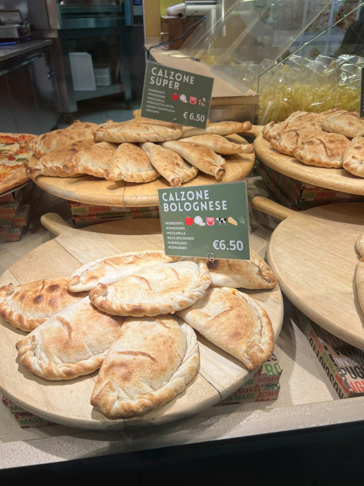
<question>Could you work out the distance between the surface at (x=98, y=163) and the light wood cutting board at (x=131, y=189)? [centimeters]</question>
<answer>10.7</answer>
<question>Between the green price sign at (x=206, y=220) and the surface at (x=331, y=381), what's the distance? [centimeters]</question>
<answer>37.5</answer>
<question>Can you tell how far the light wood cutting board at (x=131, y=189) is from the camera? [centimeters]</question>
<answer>93.5</answer>
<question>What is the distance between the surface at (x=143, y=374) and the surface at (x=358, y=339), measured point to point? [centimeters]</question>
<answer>35.8</answer>
